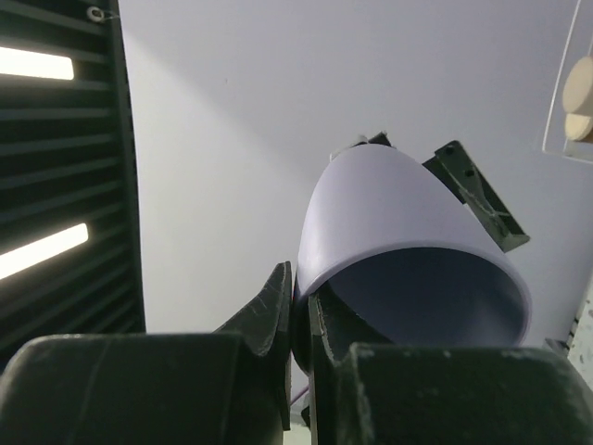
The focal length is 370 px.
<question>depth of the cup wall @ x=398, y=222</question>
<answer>Roughly 0.112m.</answer>
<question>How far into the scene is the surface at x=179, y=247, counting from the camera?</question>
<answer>The depth is 0.854m.</answer>
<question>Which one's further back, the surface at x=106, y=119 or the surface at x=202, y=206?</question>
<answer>Probably the surface at x=106, y=119.</answer>
